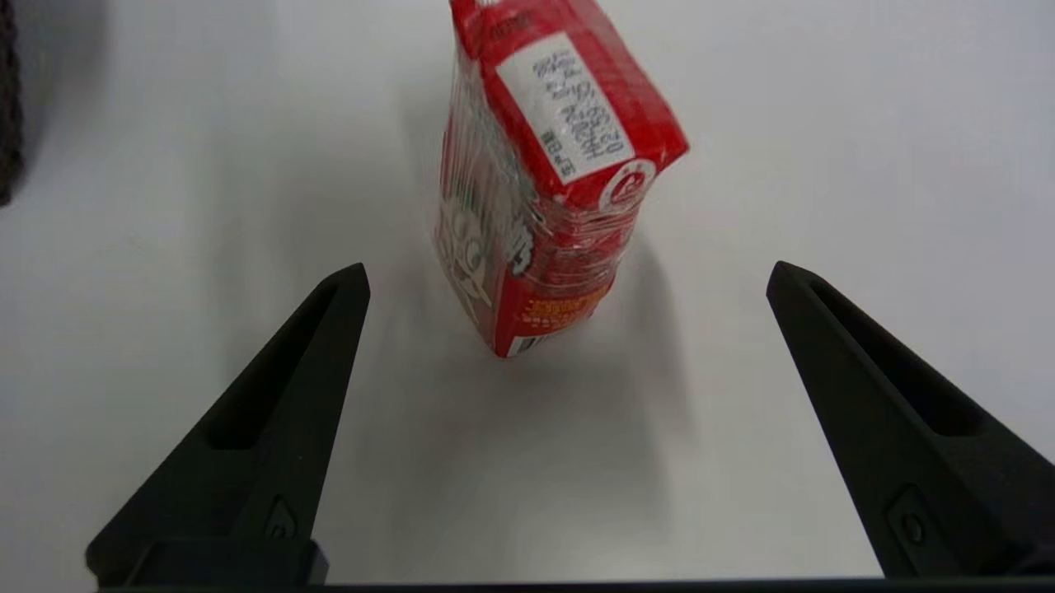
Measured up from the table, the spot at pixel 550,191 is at 3in.
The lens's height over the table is 6in.
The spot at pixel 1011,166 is 0in above the table.
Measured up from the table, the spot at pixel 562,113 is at 3in.
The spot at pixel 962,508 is 4in above the table.
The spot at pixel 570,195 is 3in above the table.
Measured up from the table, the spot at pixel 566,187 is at 3in.
